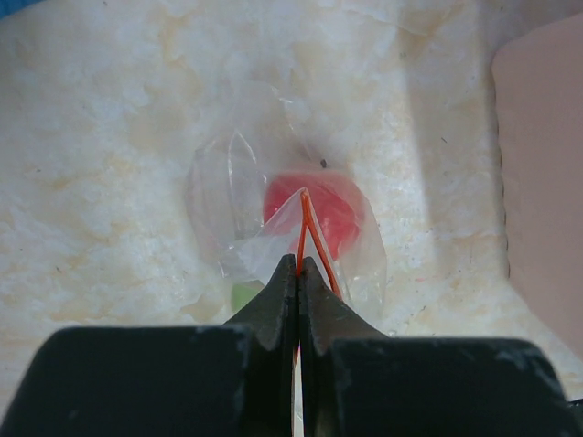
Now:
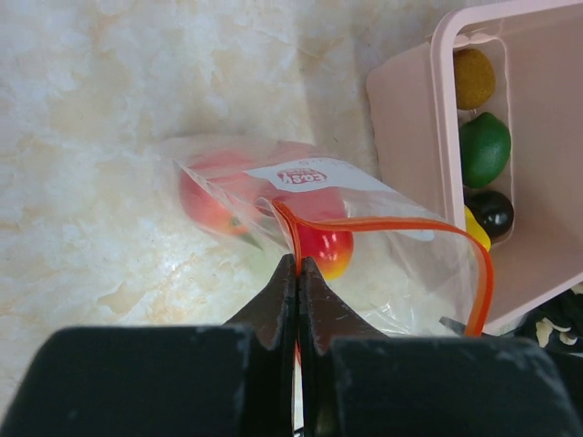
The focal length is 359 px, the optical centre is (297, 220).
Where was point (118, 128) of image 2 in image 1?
[192, 141]
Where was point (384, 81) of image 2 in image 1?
[520, 65]
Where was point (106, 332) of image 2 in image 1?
on the gripper
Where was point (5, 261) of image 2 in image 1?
[100, 271]
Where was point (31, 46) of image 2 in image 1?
[106, 63]
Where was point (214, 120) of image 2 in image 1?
[294, 125]
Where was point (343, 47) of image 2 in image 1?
[463, 17]
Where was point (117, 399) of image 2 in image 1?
on the gripper
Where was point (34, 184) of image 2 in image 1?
[118, 200]
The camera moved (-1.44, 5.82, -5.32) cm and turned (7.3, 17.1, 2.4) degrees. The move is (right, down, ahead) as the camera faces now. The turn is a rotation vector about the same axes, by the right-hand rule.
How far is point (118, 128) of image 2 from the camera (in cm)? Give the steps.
In image 1: (192, 141)
Lens distortion: small
Corrected for the turn = (192, 141) rotated by (-7.3, -17.1, -2.4) degrees = (61, 188)
Parallax in y = 188 - 128 = 60 px
Pixels from centre = 188 - 220 = -32 px
Depth = (focal length * move down - pixels from centre * move ahead) / parallax = (359 * 5.82 - (-32) * (-5.32)) / 60 = (2089.38 - 170.24) / 60 = 1919.14 / 60 = 32.0 cm
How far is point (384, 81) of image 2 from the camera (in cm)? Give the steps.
In image 1: (520, 65)
Lens distortion: small
Corrected for the turn = (520, 65) rotated by (-7.3, -17.1, -2.4) degrees = (381, 126)
Parallax in y = 126 - 81 = 45 px
Pixels from centre = 126 - 220 = -94 px
Depth = (focal length * move down - pixels from centre * move ahead) / parallax = (359 * 5.82 - (-94) * (-5.32)) / 45 = (2089.38 - 500.08) / 45 = 1589.3 / 45 = 35.3 cm
